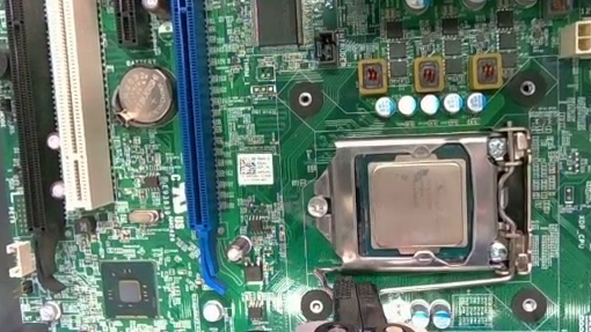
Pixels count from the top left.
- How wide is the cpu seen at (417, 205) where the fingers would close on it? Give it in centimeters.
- 3.2 centimeters.
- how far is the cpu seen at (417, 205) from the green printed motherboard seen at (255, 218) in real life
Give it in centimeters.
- 5.8 centimeters.
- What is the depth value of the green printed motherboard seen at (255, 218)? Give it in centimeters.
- 16.7 centimeters.
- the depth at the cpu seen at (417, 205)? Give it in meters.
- 0.155 meters.
